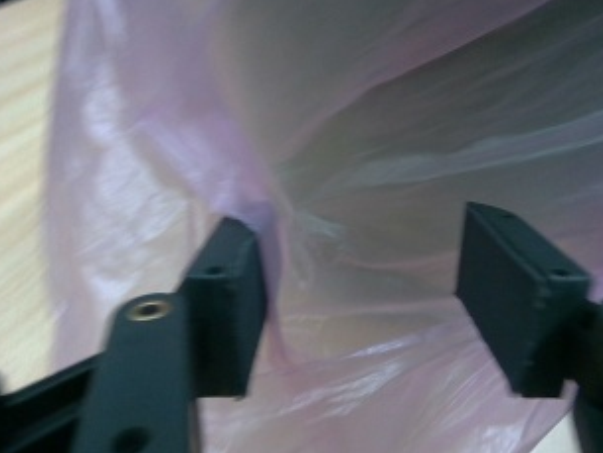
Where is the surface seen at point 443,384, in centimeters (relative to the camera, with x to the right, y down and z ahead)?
(5.9, 6.5, 17.2)

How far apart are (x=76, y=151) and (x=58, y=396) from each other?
25.1 cm

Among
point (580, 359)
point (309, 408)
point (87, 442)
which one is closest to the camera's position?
point (87, 442)

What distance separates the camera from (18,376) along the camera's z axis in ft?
0.627

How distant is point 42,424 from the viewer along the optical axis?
0.065 m

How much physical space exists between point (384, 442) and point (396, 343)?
0.131 feet

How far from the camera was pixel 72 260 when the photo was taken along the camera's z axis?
0.753 ft

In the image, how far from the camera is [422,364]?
0.580 feet

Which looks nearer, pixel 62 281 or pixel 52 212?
pixel 62 281

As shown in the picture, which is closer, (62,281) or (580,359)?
(580,359)

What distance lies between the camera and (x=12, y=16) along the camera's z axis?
42.5 centimetres

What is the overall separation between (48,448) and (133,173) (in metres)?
0.218

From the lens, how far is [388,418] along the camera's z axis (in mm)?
166

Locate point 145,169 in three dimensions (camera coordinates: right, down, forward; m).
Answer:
(-0.092, -0.034, 0.263)

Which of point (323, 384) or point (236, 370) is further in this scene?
point (323, 384)

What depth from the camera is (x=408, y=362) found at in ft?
0.582

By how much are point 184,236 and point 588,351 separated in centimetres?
20.0

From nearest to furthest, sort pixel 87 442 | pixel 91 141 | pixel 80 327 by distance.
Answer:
pixel 87 442
pixel 80 327
pixel 91 141

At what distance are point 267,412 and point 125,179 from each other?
0.530ft

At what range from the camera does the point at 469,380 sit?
17.2 cm

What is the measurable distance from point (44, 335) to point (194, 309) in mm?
163

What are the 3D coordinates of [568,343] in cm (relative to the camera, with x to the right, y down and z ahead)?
(4.8, 2.1, 7.3)

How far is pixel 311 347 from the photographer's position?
0.185 m
